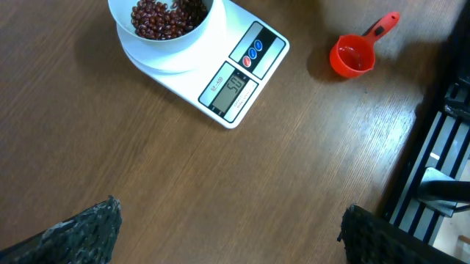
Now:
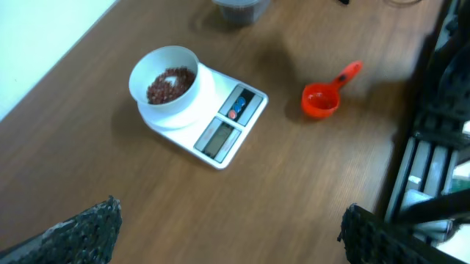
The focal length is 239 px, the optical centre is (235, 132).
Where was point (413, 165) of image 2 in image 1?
[437, 141]
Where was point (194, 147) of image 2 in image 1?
[199, 99]
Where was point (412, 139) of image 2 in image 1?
[439, 114]
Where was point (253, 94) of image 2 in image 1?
[274, 37]
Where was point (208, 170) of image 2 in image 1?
[215, 128]
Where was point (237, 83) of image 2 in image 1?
[254, 19]
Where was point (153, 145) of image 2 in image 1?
[139, 90]
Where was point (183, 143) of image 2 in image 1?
[184, 93]
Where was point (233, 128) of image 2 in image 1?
[248, 80]
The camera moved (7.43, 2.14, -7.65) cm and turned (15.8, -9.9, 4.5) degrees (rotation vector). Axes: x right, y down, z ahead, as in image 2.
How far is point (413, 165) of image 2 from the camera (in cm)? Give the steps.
Match in image 1: (437, 141)
Lens distortion: small
Without the rotation = (437, 141) rotated by (-15.8, 9.9, -4.5) degrees = (536, 196)
Parallax in x = 536 - 413 = 123 px
Pixels from centre = 536 - 235 = 301 px
Depth = (focal length * move right - pixels from centre * move ahead) / parallax = (239 * 7.43 - 301 * (-7.65)) / 123 = (1775.77 - (-2302.65)) / 123 = 4078.42 / 123 = 33.2 cm
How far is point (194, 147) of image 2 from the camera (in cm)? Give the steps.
Match in image 1: (199, 99)
Lens distortion: small
Without the rotation = (199, 99) rotated by (-15.8, 9.9, -4.5) degrees = (241, 167)
Parallax in x = 241 - 194 = 47 px
Pixels from centre = 241 - 235 = 6 px
Depth = (focal length * move right - pixels from centre * move ahead) / parallax = (239 * 7.43 - 6 * (-7.65)) / 47 = (1775.77 - (-45.9)) / 47 = 1821.67 / 47 = 38.8 cm
